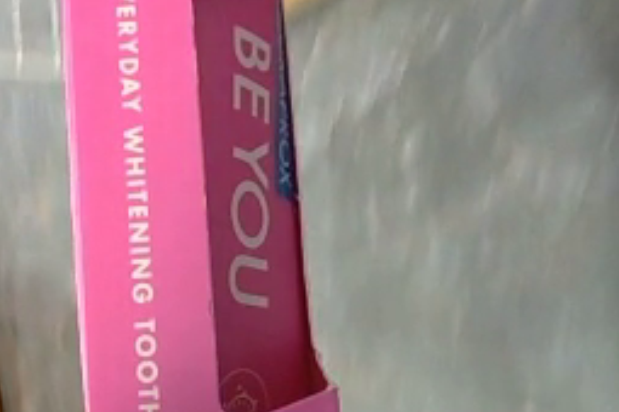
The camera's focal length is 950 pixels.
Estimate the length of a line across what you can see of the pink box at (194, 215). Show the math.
Real span ≈ 3.0 cm
Edges: (76, 223), (297, 209)
Span in pixels = √((297 - 76)² + (223 - 209)²) = 221 px
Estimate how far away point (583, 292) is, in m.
0.177
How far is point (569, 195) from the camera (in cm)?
17.8
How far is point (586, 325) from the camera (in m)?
0.177
